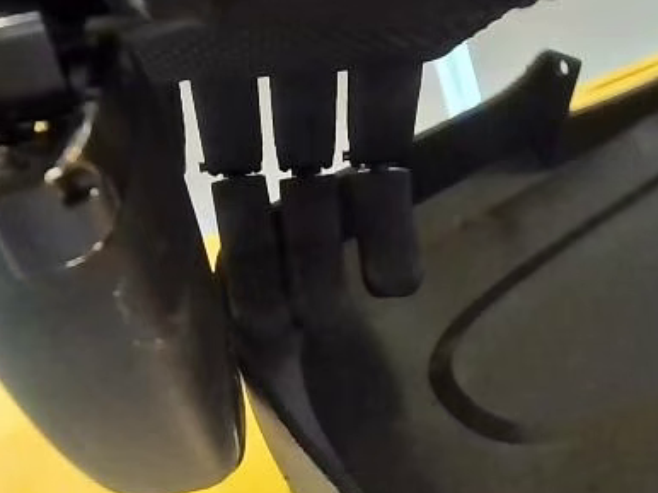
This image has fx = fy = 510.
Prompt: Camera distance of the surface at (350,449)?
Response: 104 millimetres

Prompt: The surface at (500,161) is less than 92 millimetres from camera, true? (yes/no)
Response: No

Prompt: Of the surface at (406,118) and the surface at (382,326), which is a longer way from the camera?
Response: The surface at (382,326)

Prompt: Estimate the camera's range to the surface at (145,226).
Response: 58 millimetres

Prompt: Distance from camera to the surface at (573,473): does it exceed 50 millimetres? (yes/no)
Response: Yes

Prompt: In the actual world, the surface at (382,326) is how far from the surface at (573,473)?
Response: 47 millimetres

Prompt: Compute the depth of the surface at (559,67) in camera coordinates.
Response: 191 millimetres

